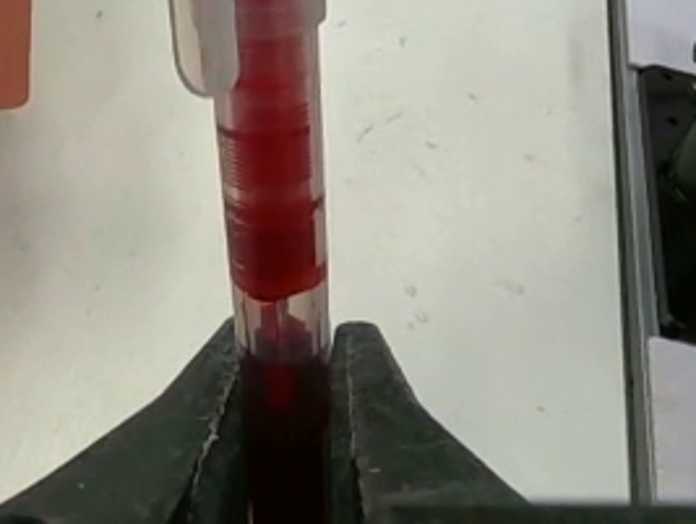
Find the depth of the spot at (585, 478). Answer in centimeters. Roughly 44.8 centimeters.
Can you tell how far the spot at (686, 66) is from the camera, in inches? Estimated at 25.1 inches.
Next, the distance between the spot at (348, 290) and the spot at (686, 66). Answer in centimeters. Straight line: 29.5 centimeters.
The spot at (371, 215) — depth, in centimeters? Roughly 51.4 centimeters from the viewpoint.
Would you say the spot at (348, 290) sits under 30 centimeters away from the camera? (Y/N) N
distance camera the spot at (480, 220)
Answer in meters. 0.527 meters.
